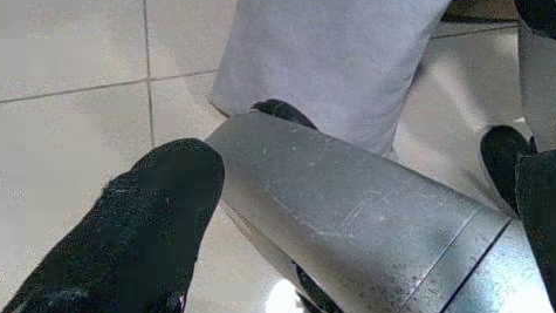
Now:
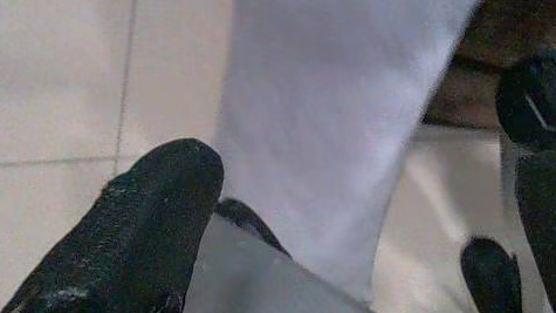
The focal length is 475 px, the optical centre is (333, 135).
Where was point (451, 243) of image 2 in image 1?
[470, 132]
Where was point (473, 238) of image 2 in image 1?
[492, 126]
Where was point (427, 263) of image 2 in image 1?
[450, 153]
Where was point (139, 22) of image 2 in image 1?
out of view
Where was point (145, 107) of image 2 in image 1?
[166, 27]
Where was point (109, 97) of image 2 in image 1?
[130, 20]
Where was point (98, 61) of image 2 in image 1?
out of view
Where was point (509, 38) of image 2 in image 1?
out of view
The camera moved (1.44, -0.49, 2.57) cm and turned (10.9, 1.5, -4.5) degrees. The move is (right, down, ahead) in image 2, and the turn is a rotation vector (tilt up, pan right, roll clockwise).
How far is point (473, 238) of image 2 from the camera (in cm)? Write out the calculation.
Match in image 1: (492, 126)
Lens distortion: small
Corrected for the turn = (492, 126) rotated by (-10.9, -1.5, 4.5) degrees = (477, 229)
Shift in y = 229 - 238 = -9 px, too small to triangulate
Estimated depth ≈ 64.4 cm
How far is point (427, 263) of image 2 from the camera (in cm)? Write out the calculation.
Match in image 1: (450, 153)
Lens distortion: small
Corrected for the turn = (450, 153) rotated by (-10.9, -1.5, 4.5) degrees = (434, 254)
Shift in y = 254 - 263 = -9 px, too small to triangulate
Estimated depth ≈ 62.8 cm
